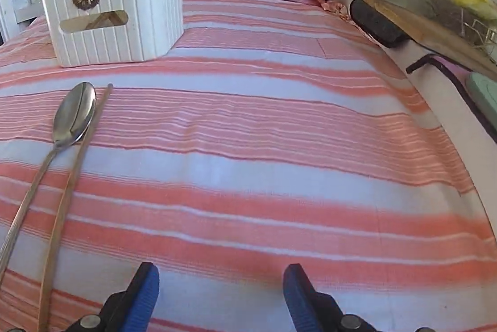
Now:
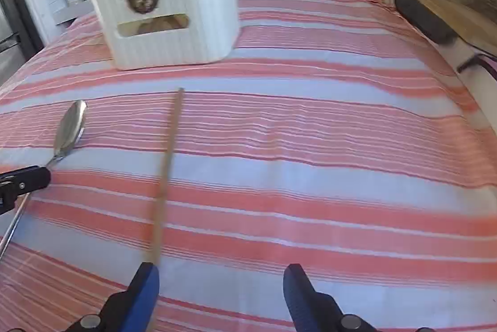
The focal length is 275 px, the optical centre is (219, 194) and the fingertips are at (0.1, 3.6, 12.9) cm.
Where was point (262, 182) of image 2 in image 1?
[171, 174]
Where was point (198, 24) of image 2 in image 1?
[136, 21]
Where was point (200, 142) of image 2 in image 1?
[118, 135]
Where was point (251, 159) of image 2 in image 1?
[165, 152]
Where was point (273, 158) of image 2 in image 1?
[187, 151]
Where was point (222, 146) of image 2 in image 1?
[138, 139]
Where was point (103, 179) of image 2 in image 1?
[18, 170]
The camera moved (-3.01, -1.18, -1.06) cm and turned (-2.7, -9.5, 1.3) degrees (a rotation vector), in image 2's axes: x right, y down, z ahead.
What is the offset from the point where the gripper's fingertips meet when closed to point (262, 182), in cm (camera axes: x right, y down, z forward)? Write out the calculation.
Match in image 1: (171, 174)
Lens distortion: small
With the camera's turn undone = (171, 174) rotated by (2.7, 9.5, -1.3) degrees = (216, 162)
Parallax in x = 216 - 262 = -46 px
Pixels from centre = 216 - 219 = -3 px
Depth = (focal length × move right - pixels from centre × move ahead) / parallax = (275 × (-3.01) - (-3) × (-1.06)) / (-46) = (-827.75 - 3.18) / (-46) = -830.93 / (-46) = 18.1 cm
Right of the camera = (x - centre x) × depth / focal length = (262 - 219) × 18.1 / 275 = 2.8 cm
Down from the camera = (y - centre y) × depth / focal length = (182 - 194) × 18.1 / 275 = -0.8 cm
From the fingertips = (right, down, depth) - fingertips = (2.8, -0.8, 18.1) - (0.1, 3.6, 12.9) = (2.7, -4.4, 5.2) cm
Between the fingers? no
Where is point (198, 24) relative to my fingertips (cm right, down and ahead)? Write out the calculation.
Match in image 1: (136, 21)
Lens distortion: too large to triangulate
Depth ≈ 25.4 cm
Right of the camera ≈ -2.3 cm
Down from the camera ≈ -18.3 cm
From the fingertips = (right, down, depth) - fingertips = (-2.3, -18.3, 25.4) - (0.1, 3.6, 12.9) = (-2.4, -21.9, 12.5) cm
Between the fingers? no
